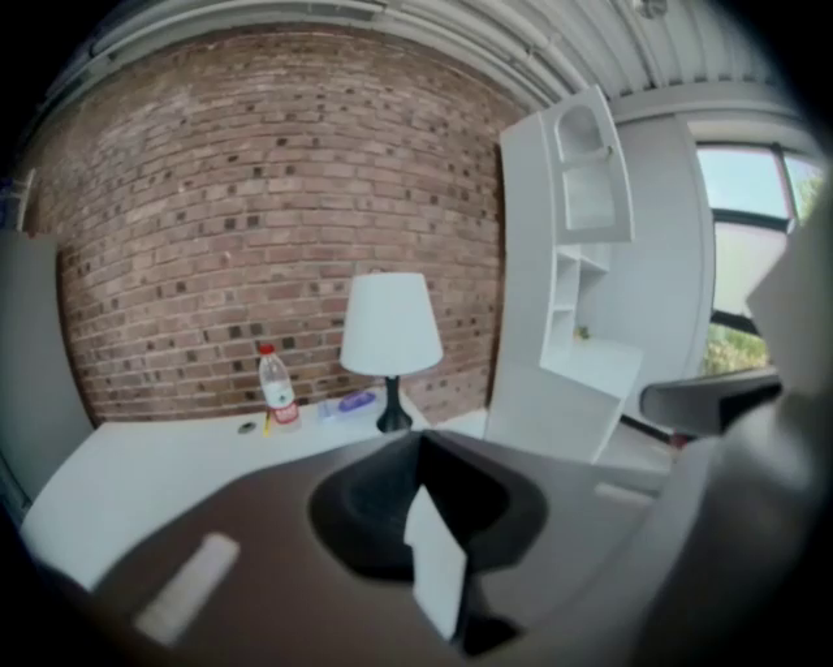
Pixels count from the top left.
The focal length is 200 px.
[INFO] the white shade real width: 7 inches
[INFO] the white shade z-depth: 13 inches
